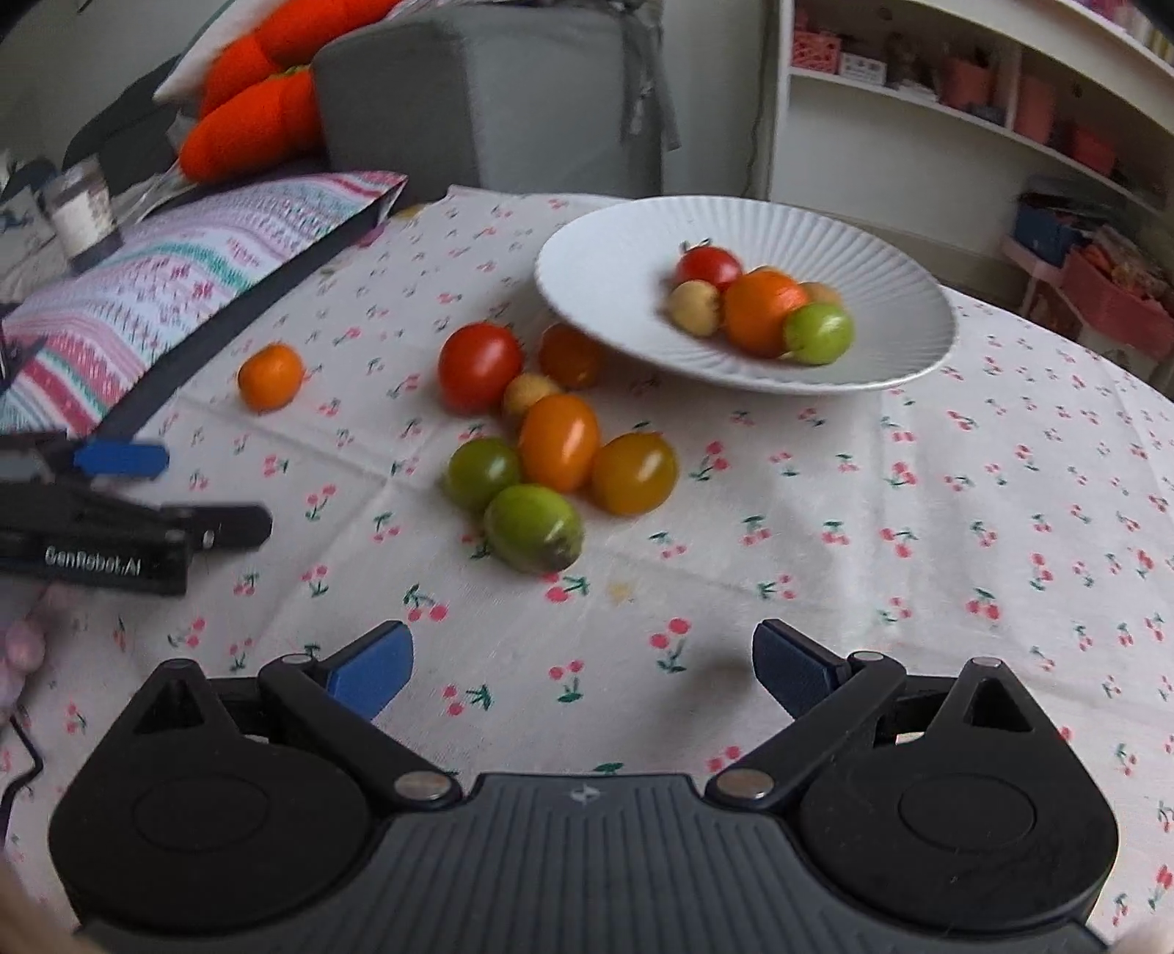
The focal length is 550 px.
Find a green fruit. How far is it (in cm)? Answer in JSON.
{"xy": [532, 525], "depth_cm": 17.1}
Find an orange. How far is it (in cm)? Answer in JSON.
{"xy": [271, 376], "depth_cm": 24.2}
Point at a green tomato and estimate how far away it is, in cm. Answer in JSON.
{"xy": [817, 332], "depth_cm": 20.6}
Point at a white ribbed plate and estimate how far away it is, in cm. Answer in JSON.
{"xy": [605, 269], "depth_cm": 27.2}
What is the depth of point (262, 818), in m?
0.044
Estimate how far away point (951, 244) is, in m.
1.016
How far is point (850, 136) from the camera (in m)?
0.930
